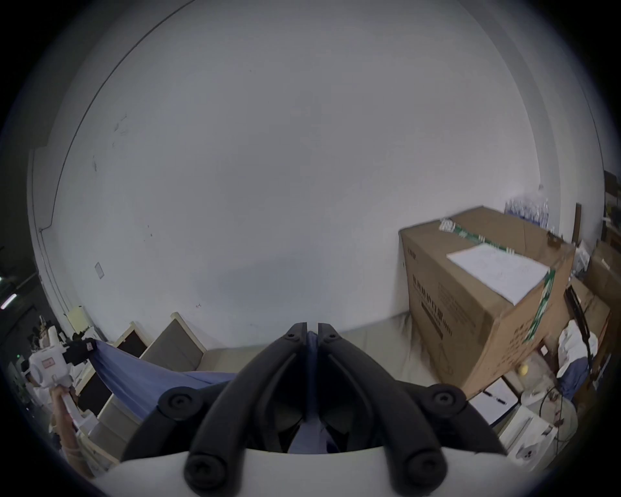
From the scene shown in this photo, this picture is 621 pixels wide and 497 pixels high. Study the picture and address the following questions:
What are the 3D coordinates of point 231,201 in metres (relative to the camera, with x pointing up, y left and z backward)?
(0.220, 0.365, -0.788)

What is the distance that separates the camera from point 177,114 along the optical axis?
62.1 cm

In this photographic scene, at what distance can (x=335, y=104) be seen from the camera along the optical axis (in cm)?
61.1

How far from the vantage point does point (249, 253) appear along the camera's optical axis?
0.87 m

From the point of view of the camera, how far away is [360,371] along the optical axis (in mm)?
61

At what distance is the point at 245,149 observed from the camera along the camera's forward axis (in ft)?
2.30

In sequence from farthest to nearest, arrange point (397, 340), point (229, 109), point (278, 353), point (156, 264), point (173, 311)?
point (173, 311), point (156, 264), point (397, 340), point (229, 109), point (278, 353)

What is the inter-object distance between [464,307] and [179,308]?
4.991 ft

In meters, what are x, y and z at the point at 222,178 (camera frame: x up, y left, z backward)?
(0.327, 0.408, -0.750)

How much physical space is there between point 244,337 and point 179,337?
19.40 inches

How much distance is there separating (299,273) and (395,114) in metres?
0.87

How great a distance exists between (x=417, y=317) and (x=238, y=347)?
1.15 m

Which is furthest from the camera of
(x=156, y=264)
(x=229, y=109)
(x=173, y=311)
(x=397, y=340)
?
(x=173, y=311)

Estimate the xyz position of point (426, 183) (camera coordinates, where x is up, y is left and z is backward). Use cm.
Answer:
(29.7, -53.0, -70.3)

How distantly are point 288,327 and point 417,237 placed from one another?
2.752ft

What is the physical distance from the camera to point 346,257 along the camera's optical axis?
852mm

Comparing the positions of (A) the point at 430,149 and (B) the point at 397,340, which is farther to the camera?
(B) the point at 397,340

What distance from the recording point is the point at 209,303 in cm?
100.8

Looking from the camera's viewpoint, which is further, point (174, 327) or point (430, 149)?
point (174, 327)

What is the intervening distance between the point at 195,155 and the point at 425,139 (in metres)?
1.08

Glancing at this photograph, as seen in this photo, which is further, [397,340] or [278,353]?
[397,340]

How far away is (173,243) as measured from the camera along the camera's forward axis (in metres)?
0.88

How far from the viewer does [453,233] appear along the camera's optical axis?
1.924ft
